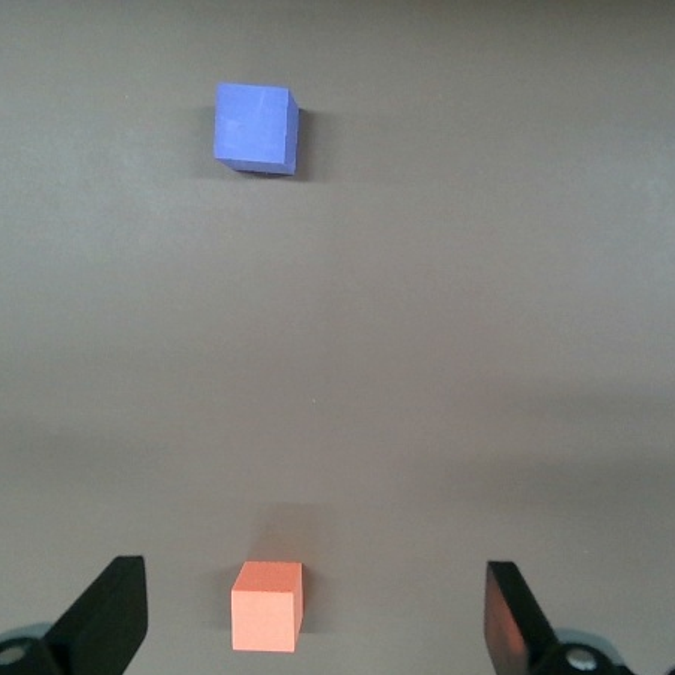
Relative to the end effector, the purple block at pixel 254,127 falls on the left.
In the pointing direction, the distance still to close between the jaws and the purple block at pixel 254,127 is 335 millimetres.
Right now, the orange block at pixel 268,607 is 421 millimetres from the gripper tips.
In the gripper frame, the vertical correction needed to align with the purple block at pixel 254,127 is 213 millimetres up.
